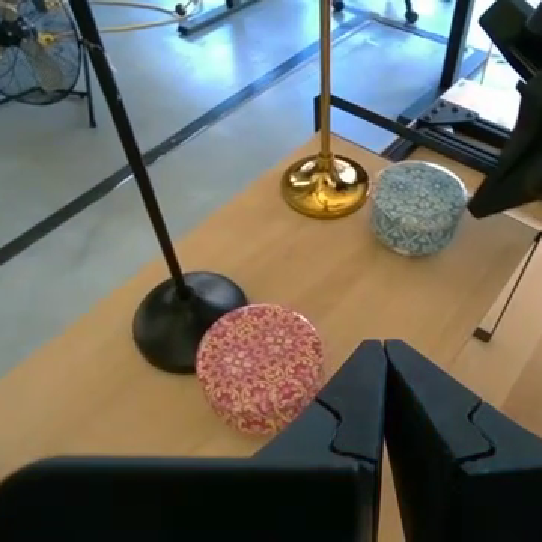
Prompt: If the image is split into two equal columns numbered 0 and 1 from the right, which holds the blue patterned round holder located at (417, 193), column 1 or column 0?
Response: column 0

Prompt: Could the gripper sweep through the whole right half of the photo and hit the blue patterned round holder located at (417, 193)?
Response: yes

